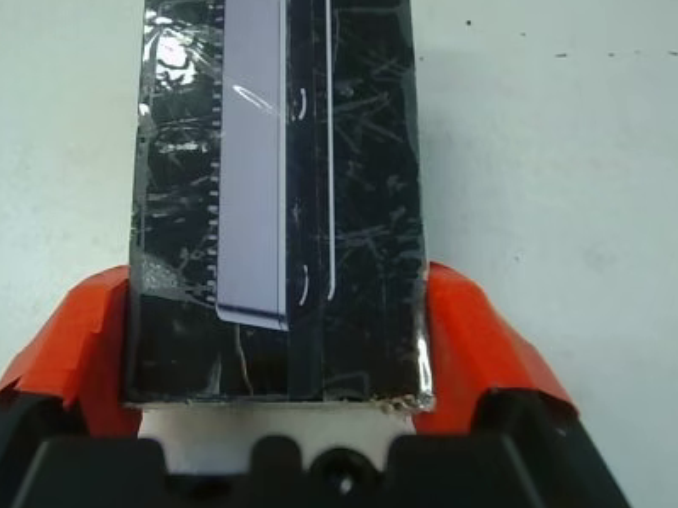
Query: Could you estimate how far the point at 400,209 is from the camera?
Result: ~4.4 in
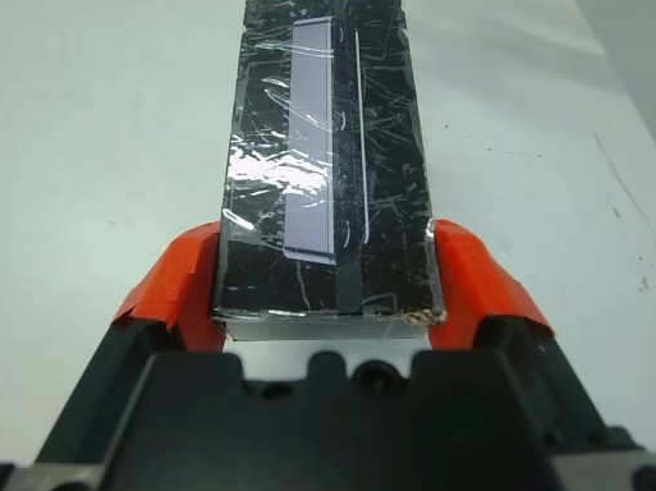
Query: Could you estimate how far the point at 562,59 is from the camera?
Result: ~15.0 in
